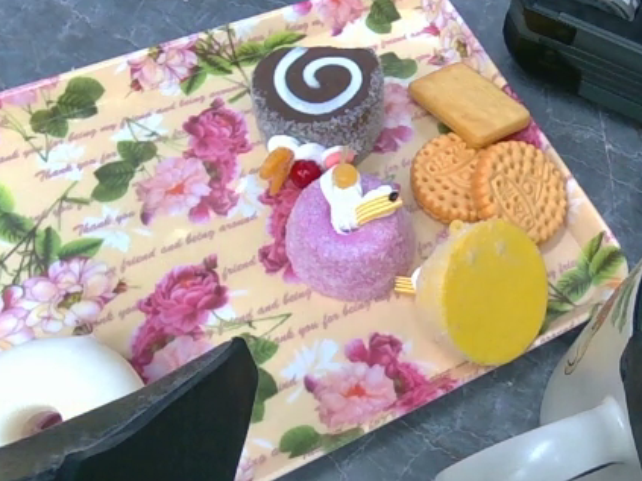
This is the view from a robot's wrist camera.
Operator: Estimate depth: the point at (618,49). Answer in centimetres.
Robot: roughly 28.5 centimeters
Operator: Could you check if the point at (513,70) is closer to the camera than 84 centimeters? True or false?
Robot: true
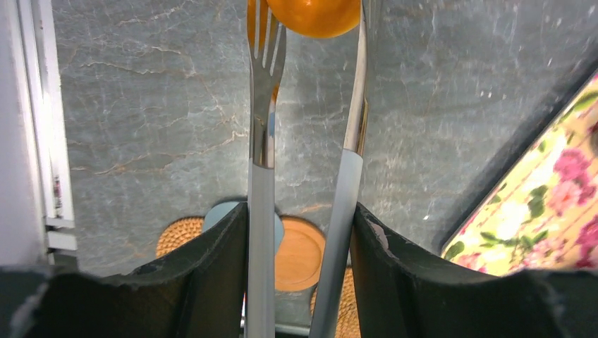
Operator: Estimate depth: the point at (441,84). Answer in centimetres.
Robot: roughly 27.6 centimeters
Operator: Could you check if the point at (154,183) is closer to the camera than 39 centimeters? True or false?
Robot: true
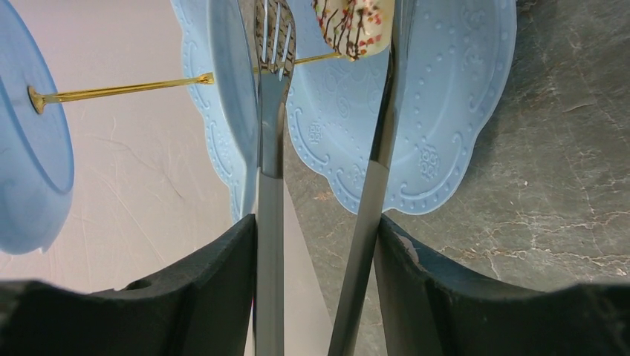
Operator: Estimate depth: the point at (536,141). Answer in centimetres.
Robot: roughly 15.8 centimeters
Operator: Could you check if the point at (600,15) is closer to the camera than 7.7 centimeters? True or false?
Robot: false
